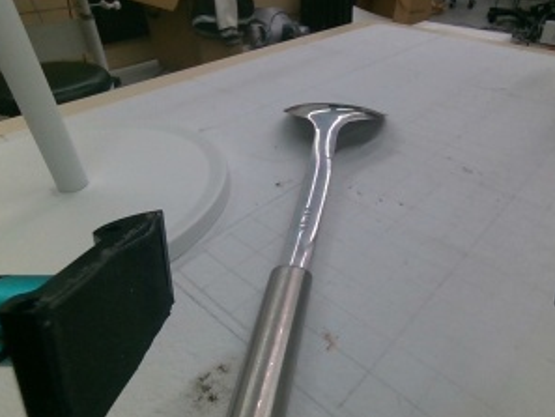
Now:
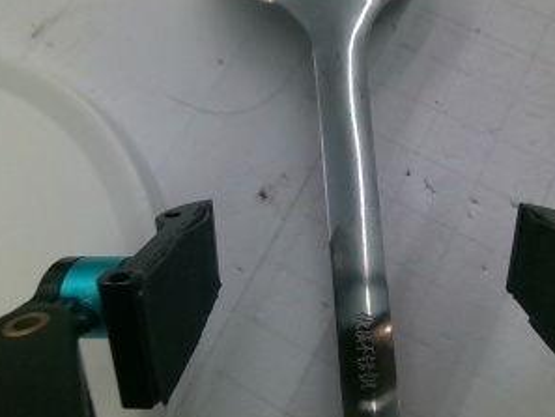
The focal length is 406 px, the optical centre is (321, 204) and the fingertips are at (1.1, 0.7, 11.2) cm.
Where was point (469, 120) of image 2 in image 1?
[386, 176]
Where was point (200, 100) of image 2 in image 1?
[262, 155]
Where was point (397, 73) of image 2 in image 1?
[356, 159]
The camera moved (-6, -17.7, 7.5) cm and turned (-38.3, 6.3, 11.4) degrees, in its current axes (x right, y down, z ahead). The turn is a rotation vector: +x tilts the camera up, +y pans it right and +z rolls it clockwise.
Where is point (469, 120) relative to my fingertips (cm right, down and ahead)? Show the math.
Same point in image 1: (386, 176)
Lens distortion: small
Without the rotation = (386, 176) rotated by (38.3, -6.3, -11.4) degrees = (311, -174)
Disparity in y = -174 - 120 = -294 px
Pixels from centre = -174 - 204 = -378 px
Depth = (focal length * move down - pixels from centre * move ahead) / disparity = (406 * (-17.7) - (-378) * 7.5) / (-294) = (-7186.2 - (-2835)) / (-294) = -4351.2 / (-294) = 14.8 cm
Right of the camera = (x - centre x) * depth / focal length = (469 - 321) * 14.8 / 406 = 5.4 cm
Down from the camera = (y - centre y) * depth / focal length = (120 - 204) * 14.8 / 406 = -3.1 cm
Offset = (right, down, depth) - fingertips = (5.4, -3.1, 14.8) - (1.1, 0.7, 11.2) = (4.3, -3.8, 3.6) cm
Would closing now pinch that exact spot? no
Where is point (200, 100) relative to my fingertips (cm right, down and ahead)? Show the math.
Same point in image 1: (262, 155)
Lens distortion: small
Without the rotation = (262, 155) rotated by (38.3, -6.3, -11.4) degrees = (133, -182)
Disparity in y = -182 - 100 = -282 px
Pixels from centre = -182 - 204 = -386 px
Depth = (focal length * move down - pixels from centre * move ahead) / disparity = (406 * (-17.7) - (-386) * 7.5) / (-282) = (-7186.2 - (-2895)) / (-282) = -4291.2 / (-282) = 15.2 cm
Right of the camera = (x - centre x) * depth / focal length = (200 - 321) * 15.2 / 406 = -4.5 cm
Down from the camera = (y - centre y) * depth / focal length = (100 - 204) * 15.2 / 406 = -3.9 cm
Offset = (right, down, depth) - fingertips = (-4.5, -3.9, 15.2) - (1.1, 0.7, 11.2) = (-5.6, -4.6, 4.0) cm
Would closing now pinch that exact spot? no
